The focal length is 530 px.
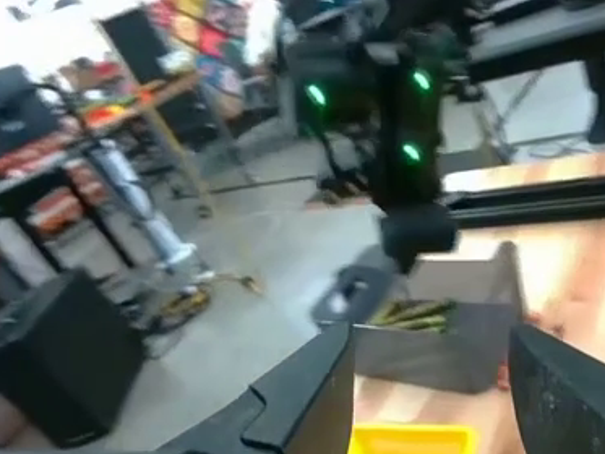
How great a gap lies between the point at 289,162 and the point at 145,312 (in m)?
2.022

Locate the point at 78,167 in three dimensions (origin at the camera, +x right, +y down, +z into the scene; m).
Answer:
(-1.421, -0.376, 3.675)

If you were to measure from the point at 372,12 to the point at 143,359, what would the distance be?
8.664 feet

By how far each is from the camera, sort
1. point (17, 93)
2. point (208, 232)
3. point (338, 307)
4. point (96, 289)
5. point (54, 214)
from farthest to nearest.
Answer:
point (54, 214) > point (208, 232) > point (17, 93) > point (96, 289) > point (338, 307)

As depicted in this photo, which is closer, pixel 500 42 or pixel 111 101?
pixel 500 42

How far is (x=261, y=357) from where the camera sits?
2.312m

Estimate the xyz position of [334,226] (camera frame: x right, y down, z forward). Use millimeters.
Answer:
(203, -3, 3153)

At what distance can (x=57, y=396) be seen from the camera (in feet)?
7.484

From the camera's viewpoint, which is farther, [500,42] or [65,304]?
[65,304]

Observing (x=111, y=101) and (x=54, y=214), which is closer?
(x=111, y=101)

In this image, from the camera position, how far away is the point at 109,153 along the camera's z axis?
349.7 cm

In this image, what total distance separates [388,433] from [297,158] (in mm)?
4491

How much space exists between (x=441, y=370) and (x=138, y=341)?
8.396 feet

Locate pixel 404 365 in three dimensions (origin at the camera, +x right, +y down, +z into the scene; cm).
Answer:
(9.8, 13.2, 48.7)

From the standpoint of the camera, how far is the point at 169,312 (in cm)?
310.3

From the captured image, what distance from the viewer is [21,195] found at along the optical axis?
3159 millimetres

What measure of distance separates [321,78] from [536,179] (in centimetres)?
46.1

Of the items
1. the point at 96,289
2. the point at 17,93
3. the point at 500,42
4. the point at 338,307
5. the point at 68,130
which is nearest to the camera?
the point at 338,307

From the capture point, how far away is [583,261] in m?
0.535

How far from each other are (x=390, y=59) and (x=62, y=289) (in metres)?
2.394

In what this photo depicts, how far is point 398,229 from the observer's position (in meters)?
0.399

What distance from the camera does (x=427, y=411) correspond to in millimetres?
464

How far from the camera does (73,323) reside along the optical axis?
2.444m
